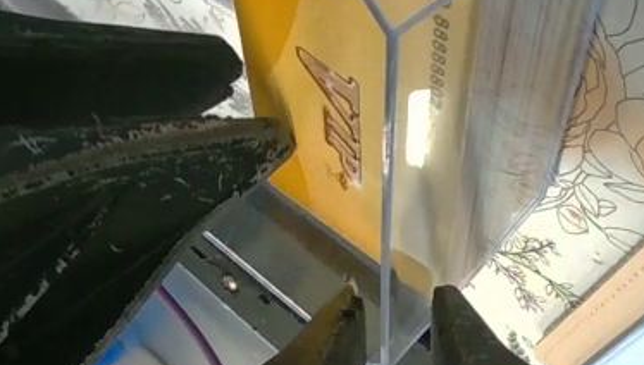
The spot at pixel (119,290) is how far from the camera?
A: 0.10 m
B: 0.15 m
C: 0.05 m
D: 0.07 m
B
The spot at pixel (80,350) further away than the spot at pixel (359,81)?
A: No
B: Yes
B
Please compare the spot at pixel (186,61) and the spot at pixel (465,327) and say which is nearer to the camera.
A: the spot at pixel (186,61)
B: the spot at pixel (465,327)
B
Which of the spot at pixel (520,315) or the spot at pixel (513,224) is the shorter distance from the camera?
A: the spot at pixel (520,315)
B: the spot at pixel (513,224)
B
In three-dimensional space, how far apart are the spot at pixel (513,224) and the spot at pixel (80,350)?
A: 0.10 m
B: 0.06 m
A
